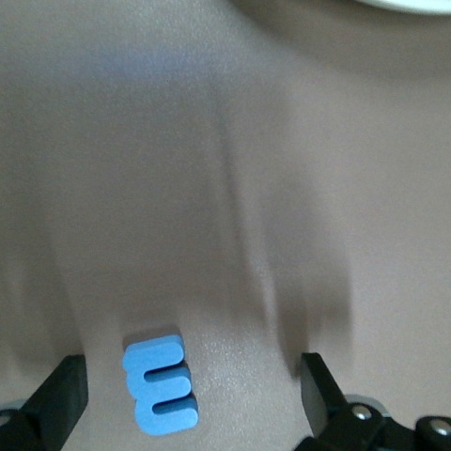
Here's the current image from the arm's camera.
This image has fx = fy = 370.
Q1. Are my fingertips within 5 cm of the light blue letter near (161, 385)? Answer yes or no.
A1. yes

